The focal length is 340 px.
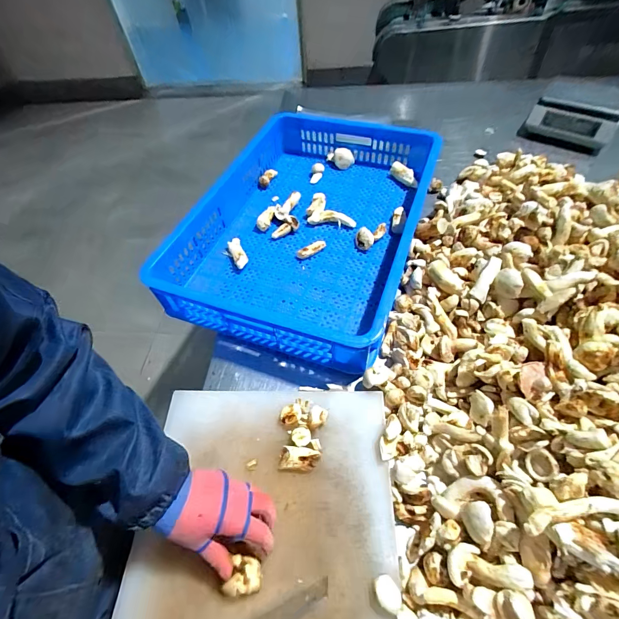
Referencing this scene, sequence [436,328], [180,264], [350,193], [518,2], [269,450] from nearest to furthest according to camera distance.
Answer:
[269,450] → [436,328] → [180,264] → [350,193] → [518,2]

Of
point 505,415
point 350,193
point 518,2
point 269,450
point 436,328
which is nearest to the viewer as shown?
point 505,415

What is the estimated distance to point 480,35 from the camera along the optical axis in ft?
4.430

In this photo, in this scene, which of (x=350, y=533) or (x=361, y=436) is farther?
(x=361, y=436)

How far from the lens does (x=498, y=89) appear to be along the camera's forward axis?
42.14 inches

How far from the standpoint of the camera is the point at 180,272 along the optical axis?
658 millimetres

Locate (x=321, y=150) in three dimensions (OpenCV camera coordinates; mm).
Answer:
(31, -422, 911)

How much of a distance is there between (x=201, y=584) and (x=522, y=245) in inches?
25.72

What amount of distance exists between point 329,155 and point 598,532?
0.854m

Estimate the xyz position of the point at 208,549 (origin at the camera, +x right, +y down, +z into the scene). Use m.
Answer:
(-0.107, 0.254, 0.362)

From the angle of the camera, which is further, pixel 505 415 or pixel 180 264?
pixel 180 264

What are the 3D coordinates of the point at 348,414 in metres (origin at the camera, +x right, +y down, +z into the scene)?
(0.057, 0.152, 0.495)

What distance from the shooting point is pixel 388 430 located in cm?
45.5

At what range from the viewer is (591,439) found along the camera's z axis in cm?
36.4

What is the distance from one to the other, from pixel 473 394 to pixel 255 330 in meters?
0.351

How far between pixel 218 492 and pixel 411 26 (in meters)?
1.667

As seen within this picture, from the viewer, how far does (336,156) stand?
84.5 centimetres

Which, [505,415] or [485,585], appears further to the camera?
[505,415]

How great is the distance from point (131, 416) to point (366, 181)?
71.7 centimetres

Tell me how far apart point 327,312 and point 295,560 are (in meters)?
0.365

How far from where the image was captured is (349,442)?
1.557 ft

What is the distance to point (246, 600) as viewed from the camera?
38.4 cm

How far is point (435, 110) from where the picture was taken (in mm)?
1180
